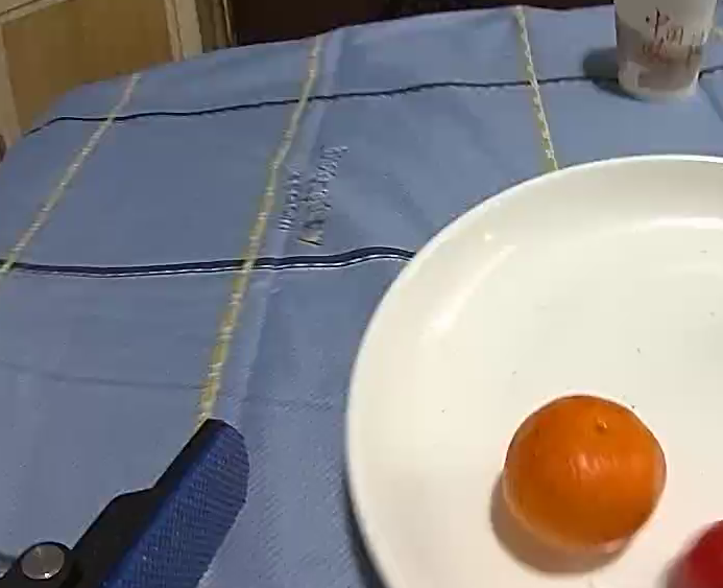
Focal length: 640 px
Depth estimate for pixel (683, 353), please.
0.226 m
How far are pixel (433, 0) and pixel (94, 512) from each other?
1.096 m
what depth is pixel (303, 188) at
0.354 m
